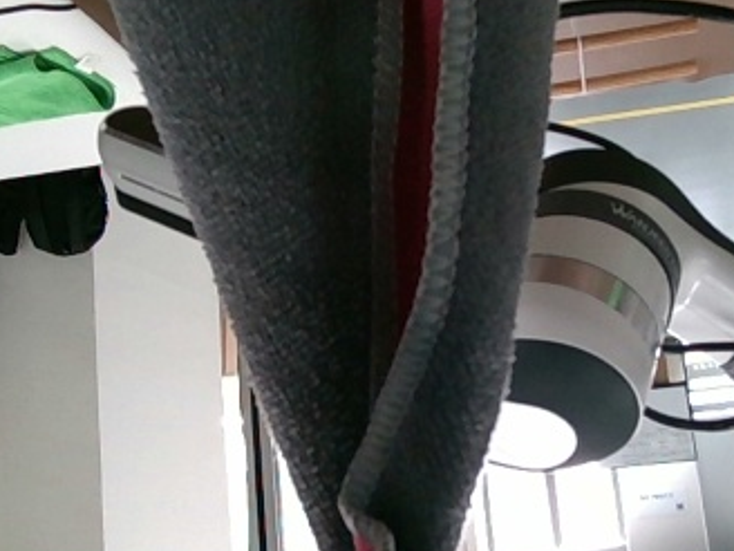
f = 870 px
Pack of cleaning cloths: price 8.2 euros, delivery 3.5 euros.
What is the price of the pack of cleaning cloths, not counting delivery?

The pack of cleaning cloths costs 8.2 euros.

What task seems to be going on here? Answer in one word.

Folding

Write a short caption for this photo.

A folded piece of grey fabric with pale edge stitching hangs close to the camera in a bright room.

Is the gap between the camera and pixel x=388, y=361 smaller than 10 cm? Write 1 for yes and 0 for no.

0

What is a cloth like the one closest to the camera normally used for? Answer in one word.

Wiping

